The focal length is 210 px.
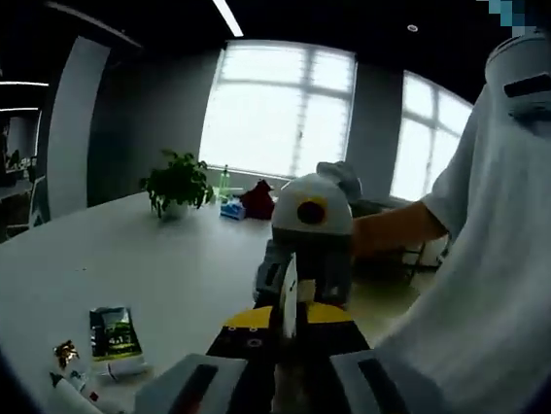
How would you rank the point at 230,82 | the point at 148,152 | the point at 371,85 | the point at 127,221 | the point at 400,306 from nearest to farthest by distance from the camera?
the point at 127,221 → the point at 400,306 → the point at 371,85 → the point at 230,82 → the point at 148,152

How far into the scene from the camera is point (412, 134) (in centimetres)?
209.5

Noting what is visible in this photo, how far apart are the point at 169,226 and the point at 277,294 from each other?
891 mm

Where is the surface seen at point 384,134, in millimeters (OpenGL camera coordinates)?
(1308, 884, -2130)

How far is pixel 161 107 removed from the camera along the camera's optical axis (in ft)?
7.567

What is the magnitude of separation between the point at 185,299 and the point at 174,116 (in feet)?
8.586

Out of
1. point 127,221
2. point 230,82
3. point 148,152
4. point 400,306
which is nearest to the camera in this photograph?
point 127,221

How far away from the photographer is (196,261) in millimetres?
653

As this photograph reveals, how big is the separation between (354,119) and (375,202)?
104.8cm

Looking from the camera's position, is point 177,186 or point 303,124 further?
point 303,124

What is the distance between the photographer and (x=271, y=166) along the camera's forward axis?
7.994ft

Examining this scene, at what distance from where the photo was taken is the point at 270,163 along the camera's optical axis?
2.429 meters

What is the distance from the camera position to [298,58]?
2078mm

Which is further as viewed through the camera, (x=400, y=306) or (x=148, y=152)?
(x=148, y=152)

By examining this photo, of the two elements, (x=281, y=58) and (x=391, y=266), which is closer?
(x=281, y=58)

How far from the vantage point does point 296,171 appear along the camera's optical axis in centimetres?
241.3

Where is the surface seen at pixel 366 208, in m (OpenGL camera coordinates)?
(1.070, -0.015, -2.247)

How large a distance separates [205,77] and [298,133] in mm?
1462

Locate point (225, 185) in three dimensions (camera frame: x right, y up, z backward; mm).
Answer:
(-418, 184, -1694)

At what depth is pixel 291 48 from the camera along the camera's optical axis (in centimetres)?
204.7

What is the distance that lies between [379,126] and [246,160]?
1687mm

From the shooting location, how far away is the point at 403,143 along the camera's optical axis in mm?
2141

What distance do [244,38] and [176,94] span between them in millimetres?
1182
